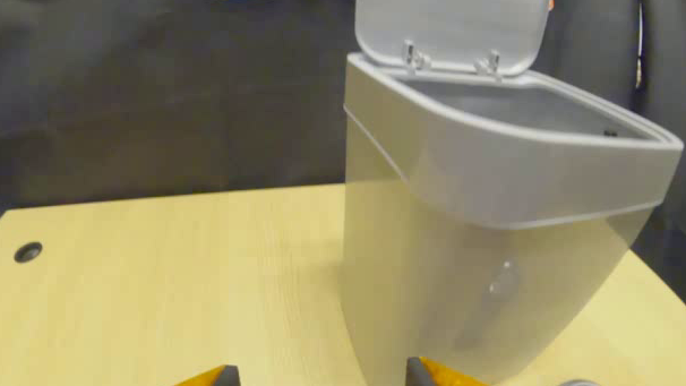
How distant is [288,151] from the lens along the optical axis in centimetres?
60.6

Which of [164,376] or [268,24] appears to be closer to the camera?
[164,376]

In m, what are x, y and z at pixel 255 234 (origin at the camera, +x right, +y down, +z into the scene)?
(-0.126, 0.068, 0.508)

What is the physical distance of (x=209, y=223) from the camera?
523mm

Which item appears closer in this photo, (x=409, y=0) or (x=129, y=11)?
(x=409, y=0)

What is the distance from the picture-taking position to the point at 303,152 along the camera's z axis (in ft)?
2.01

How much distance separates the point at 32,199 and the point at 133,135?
29.6 cm

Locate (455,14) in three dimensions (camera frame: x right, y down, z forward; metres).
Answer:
(0.102, -0.180, 0.275)

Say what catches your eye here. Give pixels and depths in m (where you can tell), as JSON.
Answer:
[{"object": "grey desktop bin", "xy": [489, 248]}, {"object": "wooden table", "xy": [138, 305], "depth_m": 0.356}]

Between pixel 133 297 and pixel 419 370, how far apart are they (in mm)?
375

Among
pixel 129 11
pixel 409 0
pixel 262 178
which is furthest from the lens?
pixel 262 178

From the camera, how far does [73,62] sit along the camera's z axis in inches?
16.83

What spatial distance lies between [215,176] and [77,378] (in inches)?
17.28

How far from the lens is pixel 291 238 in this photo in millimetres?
506

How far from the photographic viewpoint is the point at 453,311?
19.3 cm

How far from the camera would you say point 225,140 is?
574mm

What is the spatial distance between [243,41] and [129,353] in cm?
49.8

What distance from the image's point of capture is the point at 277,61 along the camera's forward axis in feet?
1.71
